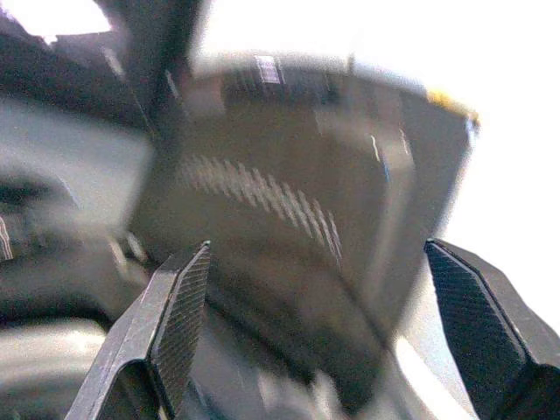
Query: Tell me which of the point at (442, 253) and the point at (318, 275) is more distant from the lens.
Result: In this photo, of the point at (442, 253) and the point at (318, 275), the more distant one is the point at (318, 275).
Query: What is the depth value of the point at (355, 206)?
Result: The point at (355, 206) appears at a camera distance of 317 mm.
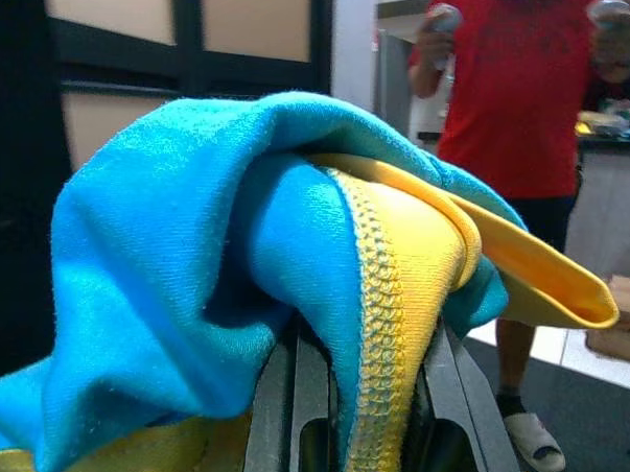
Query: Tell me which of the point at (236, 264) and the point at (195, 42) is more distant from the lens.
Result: In this photo, of the point at (236, 264) and the point at (195, 42), the more distant one is the point at (195, 42).
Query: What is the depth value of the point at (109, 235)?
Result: The point at (109, 235) appears at a camera distance of 73 mm.
